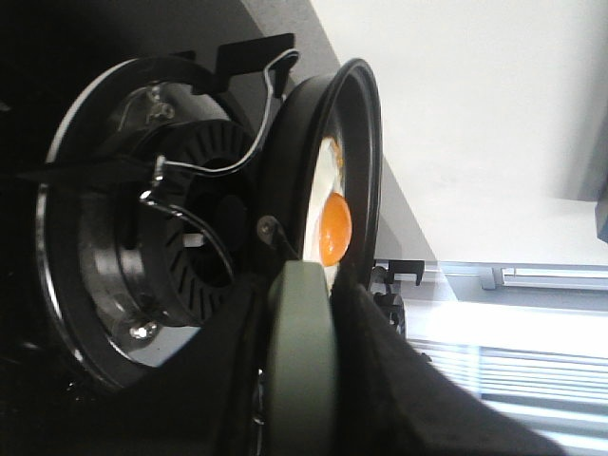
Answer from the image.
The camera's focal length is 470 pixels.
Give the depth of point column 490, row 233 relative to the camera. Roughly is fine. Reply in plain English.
1001 millimeters.
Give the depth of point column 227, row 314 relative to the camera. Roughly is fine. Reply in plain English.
96 millimeters.
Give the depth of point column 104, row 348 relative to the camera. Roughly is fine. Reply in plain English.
211 millimeters.
